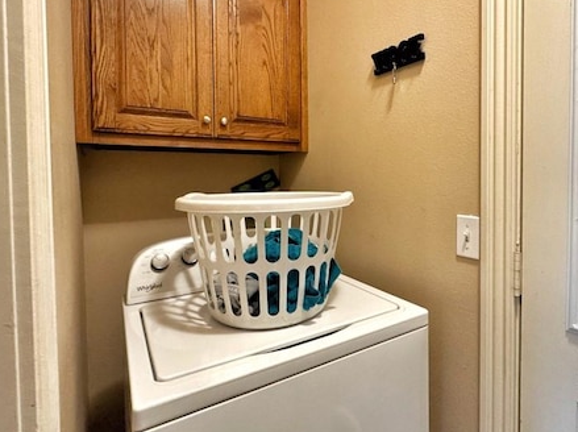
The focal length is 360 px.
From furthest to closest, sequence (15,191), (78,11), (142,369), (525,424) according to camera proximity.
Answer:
(78,11), (525,424), (142,369), (15,191)

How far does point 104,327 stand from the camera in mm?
1483

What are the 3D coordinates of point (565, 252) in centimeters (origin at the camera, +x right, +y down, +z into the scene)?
(62, 8, 74)

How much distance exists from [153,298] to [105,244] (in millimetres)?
479

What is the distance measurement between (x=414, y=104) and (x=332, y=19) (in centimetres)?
55

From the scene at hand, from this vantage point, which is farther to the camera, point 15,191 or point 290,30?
point 290,30

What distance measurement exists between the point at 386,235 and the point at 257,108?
2.23 ft

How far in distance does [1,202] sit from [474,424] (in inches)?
44.7

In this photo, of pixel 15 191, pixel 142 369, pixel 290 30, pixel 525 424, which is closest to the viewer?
pixel 15 191

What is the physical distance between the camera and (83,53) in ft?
3.55

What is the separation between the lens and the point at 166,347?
814 millimetres

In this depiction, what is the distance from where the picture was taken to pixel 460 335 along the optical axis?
3.20ft

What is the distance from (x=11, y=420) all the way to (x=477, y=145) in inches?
37.9

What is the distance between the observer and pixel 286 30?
1.40 meters

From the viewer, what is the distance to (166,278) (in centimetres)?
112

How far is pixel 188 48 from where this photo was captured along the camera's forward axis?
4.01ft

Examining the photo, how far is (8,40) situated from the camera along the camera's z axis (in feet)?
1.04

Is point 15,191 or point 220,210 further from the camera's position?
point 220,210

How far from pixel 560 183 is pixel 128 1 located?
4.35 ft

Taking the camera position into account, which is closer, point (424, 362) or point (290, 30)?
point (424, 362)

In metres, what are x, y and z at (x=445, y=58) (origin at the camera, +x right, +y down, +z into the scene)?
(0.44, -0.44, 0.92)

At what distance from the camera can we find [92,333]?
146 centimetres

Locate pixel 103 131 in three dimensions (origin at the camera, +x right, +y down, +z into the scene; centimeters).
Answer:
(-56, -27, 115)
